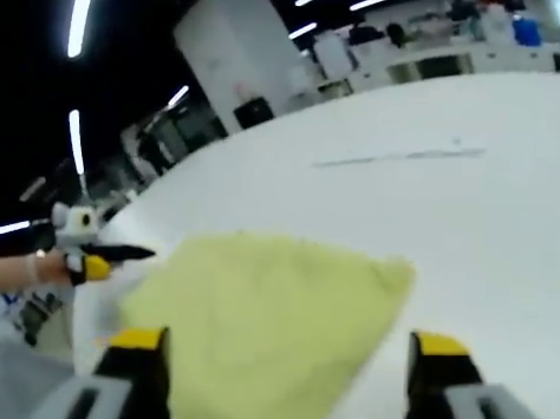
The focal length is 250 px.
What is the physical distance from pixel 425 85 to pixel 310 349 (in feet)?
2.782

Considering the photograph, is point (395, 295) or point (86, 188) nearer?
point (395, 295)

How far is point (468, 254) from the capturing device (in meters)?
0.154

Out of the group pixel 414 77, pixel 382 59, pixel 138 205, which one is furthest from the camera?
pixel 414 77

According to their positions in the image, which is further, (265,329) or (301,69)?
(301,69)

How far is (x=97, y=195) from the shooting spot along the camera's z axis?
446.1 centimetres

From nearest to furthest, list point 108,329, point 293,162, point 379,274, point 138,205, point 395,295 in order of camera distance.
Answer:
1. point 395,295
2. point 379,274
3. point 108,329
4. point 293,162
5. point 138,205

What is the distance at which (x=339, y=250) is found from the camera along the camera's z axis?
0.765ft

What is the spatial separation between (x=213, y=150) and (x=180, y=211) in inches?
32.52

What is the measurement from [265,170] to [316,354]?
461mm

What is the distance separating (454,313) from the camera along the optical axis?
12.6cm

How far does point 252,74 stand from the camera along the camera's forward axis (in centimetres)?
248.7

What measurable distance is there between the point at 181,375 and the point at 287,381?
11.1 cm

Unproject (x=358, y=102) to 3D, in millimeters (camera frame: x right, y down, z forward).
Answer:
(275, -381, 785)

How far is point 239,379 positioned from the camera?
0.159 meters

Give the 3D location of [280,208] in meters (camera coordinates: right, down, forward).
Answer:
(0.001, -0.002, 0.372)

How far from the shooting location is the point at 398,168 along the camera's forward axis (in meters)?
0.311

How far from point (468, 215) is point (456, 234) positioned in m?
0.029

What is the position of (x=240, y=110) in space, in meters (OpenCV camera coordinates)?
(-0.451, -1.128, 2.629)

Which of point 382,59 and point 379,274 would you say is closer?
point 379,274

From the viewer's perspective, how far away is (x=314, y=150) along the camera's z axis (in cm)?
53.0

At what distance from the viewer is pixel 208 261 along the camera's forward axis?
334 millimetres

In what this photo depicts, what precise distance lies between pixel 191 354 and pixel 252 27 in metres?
3.243
